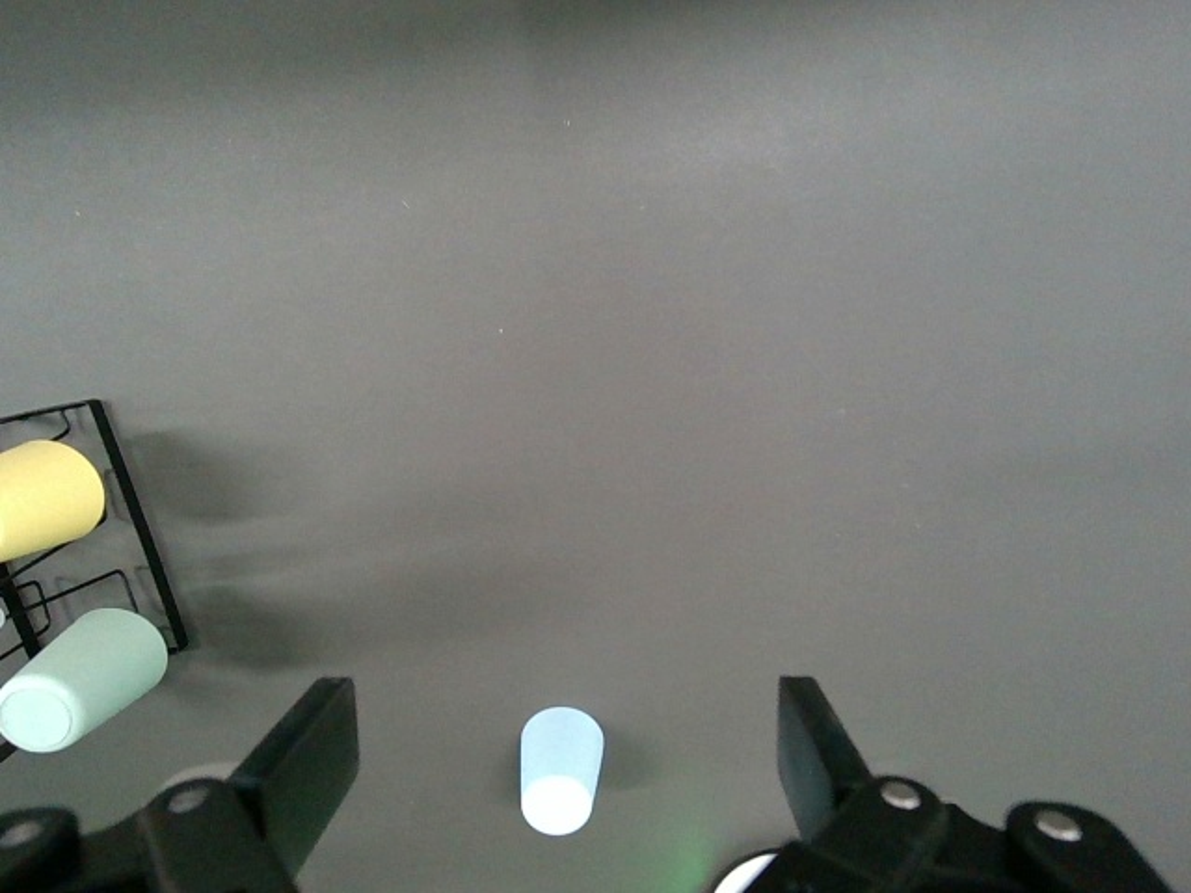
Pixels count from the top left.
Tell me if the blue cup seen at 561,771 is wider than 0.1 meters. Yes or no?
no

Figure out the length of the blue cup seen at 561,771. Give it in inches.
4.2 inches

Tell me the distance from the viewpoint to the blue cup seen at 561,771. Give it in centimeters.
57.9 centimeters

